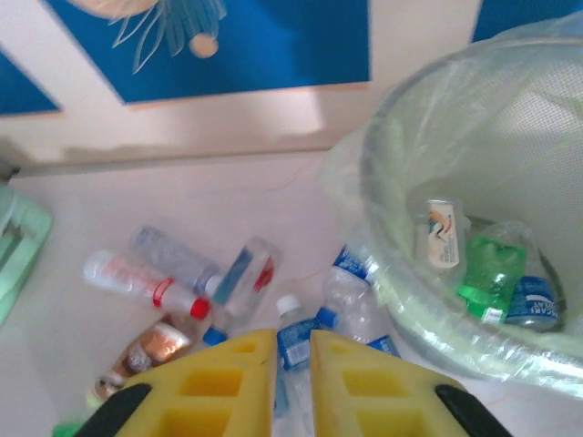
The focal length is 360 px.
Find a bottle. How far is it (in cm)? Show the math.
Position in the image: (106, 270)
Endpoints: (86, 263), (209, 306)
Apparent size = sqrt((209 - 86)^2 + (306 - 263)^2) = 130 px
Real size ≈ 20.3 cm
Distance = focal length * real size / apparent size = 360 * 20.3 / 130 = 56.2 cm
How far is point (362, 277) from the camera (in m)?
0.46
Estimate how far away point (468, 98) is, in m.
0.33
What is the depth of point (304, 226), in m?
0.57
